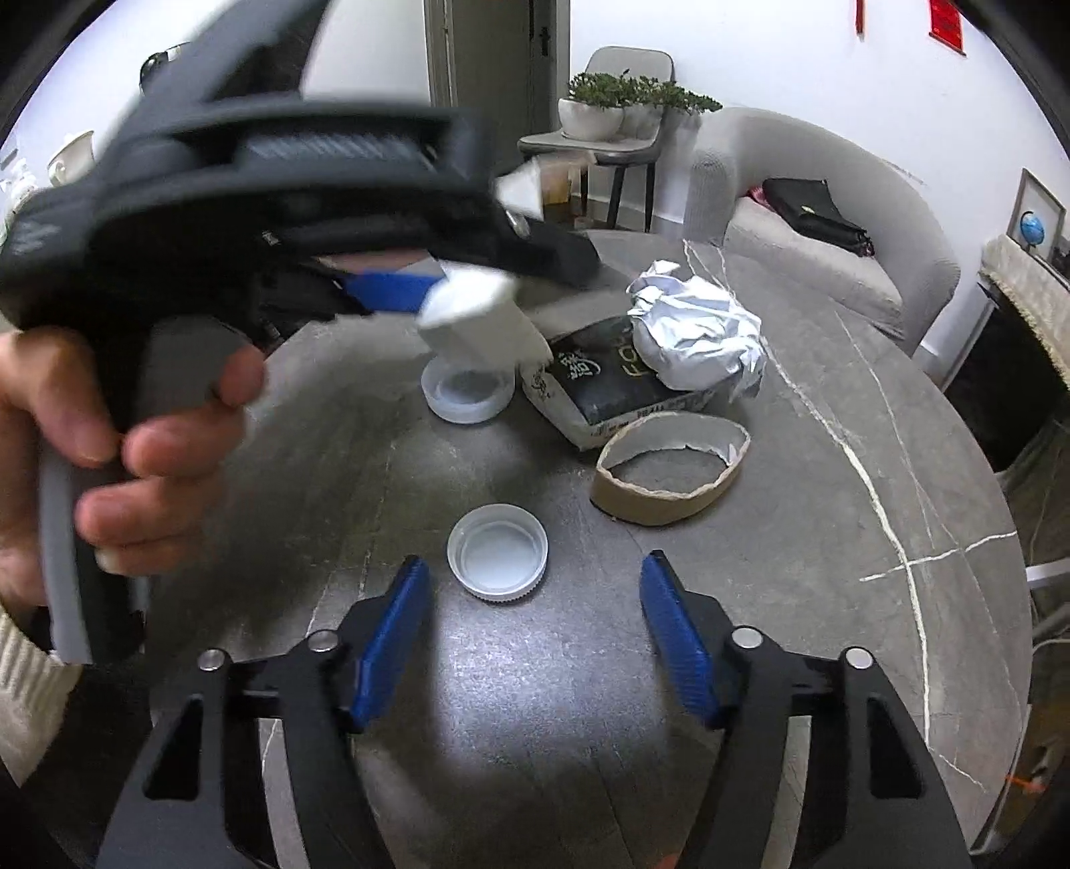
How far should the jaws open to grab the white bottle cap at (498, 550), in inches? That'd be about 1.3 in.
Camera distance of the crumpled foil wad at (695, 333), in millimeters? Somewhere near 126 mm.
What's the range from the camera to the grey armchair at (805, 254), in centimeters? Approximately 69.7 cm.
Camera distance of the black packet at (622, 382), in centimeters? 14.6 cm from the camera.
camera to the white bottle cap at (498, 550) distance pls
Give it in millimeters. Depth: 132 mm.
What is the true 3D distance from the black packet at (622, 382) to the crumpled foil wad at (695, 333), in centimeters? Roughly 3.3 cm in a straight line.
